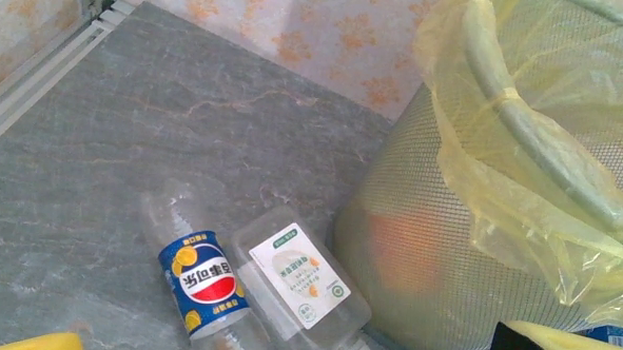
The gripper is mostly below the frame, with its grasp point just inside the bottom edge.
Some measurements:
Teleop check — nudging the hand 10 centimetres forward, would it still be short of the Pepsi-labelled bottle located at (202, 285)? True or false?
True.
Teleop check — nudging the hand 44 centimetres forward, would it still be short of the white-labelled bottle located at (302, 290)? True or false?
False.
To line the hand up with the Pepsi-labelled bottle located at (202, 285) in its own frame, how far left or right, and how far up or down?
2.7 inches left, 5.8 inches down.
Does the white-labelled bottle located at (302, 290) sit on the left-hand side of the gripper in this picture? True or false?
False.
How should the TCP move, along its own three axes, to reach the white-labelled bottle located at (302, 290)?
0.6 inches right, 6.8 inches down, 9.0 inches forward.
